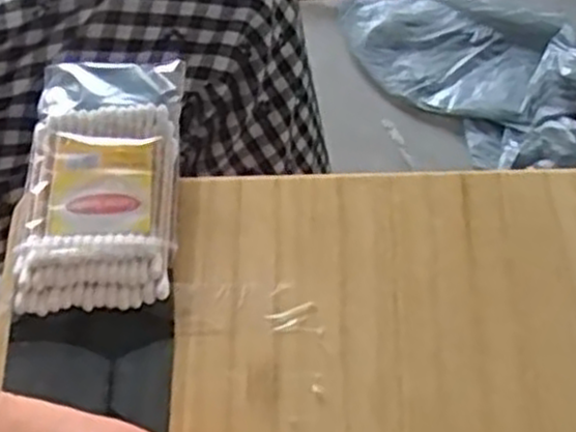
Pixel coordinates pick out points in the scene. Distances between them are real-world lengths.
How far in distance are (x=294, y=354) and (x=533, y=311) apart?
9.4cm

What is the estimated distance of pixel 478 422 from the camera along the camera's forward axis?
29.3 centimetres

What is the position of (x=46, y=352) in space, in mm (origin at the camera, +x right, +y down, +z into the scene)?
(-91, 52, 303)

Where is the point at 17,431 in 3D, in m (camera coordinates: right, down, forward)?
(-0.086, 0.068, 0.256)

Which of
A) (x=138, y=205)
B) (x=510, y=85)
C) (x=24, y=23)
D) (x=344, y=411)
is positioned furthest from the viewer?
(x=510, y=85)

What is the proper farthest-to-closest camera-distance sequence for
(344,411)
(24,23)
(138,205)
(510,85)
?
(510,85) > (24,23) > (138,205) > (344,411)

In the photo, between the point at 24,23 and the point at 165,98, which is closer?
the point at 165,98

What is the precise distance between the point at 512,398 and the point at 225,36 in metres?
0.233

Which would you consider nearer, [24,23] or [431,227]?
[431,227]

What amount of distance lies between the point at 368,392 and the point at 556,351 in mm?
73

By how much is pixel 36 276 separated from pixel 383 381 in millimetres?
138

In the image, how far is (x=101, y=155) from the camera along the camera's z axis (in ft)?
1.094

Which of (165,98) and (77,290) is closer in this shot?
(77,290)

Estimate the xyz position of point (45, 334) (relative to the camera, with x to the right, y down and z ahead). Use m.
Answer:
(-0.093, 0.045, 0.306)

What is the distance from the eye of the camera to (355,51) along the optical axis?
1085 millimetres

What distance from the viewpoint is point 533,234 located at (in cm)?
33.6

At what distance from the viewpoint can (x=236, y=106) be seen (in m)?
0.463

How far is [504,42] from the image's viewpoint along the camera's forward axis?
108.0cm

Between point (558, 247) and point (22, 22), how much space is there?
0.865 feet

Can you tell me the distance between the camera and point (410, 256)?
32.8 centimetres

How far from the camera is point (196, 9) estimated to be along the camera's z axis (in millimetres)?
420

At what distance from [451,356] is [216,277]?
95 mm

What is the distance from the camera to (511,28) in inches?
42.50
